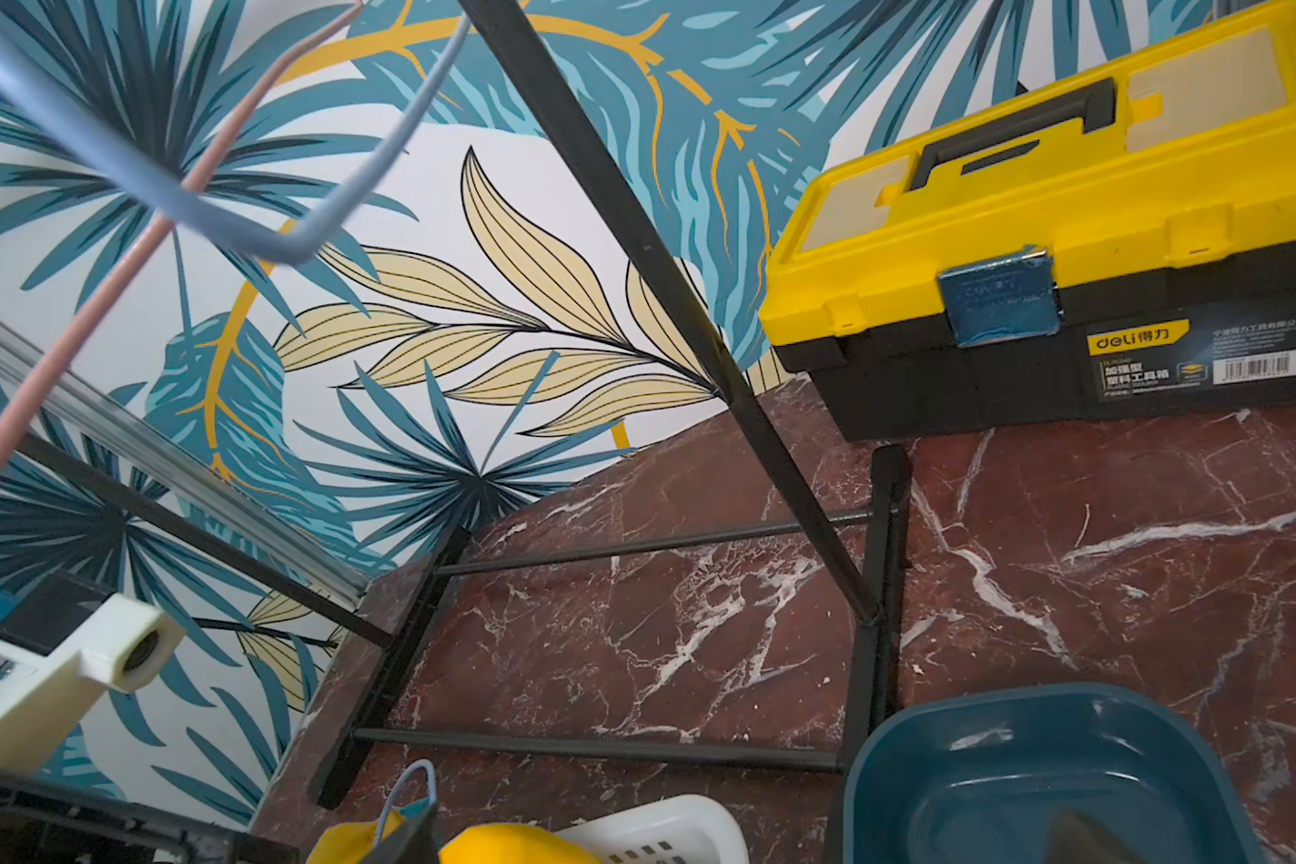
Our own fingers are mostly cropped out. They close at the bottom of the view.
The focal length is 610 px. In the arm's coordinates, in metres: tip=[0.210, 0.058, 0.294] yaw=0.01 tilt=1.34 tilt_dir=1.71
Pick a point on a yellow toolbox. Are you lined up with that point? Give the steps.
Yellow toolbox: at (1098, 251)
Spot straight below the gripper: below the picture
Error right in the picture ≈ 0.160 m
Error up in the picture ≈ 0.311 m
Picture right, in the arm's axes = (cos(yaw), sin(yaw)) = (cos(0.01), sin(0.01)) = (1.000, 0.010)
Picture up, in the arm's axes = (-sin(yaw), cos(yaw)) = (-0.010, 1.000)
Move = error right × picture right + error up × picture up = 0.160 × (1.000, 0.010) + 0.311 × (-0.010, 1.000) = (0.157, 0.313) m
Goal = tip + move = (0.210, 0.058) + (0.157, 0.313) = (0.367, 0.371) m
Length of the move = √(0.157² + 0.313²) = 0.350 m
Lined up (within 0.02 m)? 0.350 ≥ 0.02, so no
